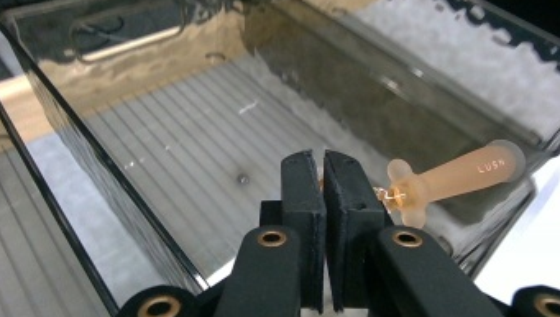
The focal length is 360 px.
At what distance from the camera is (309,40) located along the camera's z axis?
0.828ft

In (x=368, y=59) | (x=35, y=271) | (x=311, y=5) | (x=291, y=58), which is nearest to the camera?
(x=35, y=271)

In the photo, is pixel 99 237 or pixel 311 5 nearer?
pixel 99 237

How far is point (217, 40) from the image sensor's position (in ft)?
1.019

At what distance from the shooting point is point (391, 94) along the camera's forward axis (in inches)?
8.96

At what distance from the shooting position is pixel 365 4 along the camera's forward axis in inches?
15.34

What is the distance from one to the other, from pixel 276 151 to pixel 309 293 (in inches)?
7.32

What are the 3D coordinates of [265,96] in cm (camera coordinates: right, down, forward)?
(-1.2, -5.2, 29.8)

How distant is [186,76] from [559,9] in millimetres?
498

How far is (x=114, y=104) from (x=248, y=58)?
0.119 metres

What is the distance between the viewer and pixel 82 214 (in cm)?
20.8

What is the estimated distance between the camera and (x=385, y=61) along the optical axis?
22.4 centimetres

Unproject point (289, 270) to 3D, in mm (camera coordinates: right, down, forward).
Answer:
(2, 19, 61)

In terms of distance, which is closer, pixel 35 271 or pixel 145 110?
pixel 35 271

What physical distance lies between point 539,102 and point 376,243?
31.9 cm

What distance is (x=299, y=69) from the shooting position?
27.5 centimetres

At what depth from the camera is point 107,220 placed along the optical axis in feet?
0.682

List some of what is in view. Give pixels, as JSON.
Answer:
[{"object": "pale wooden-handled utensil", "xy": [454, 179]}]
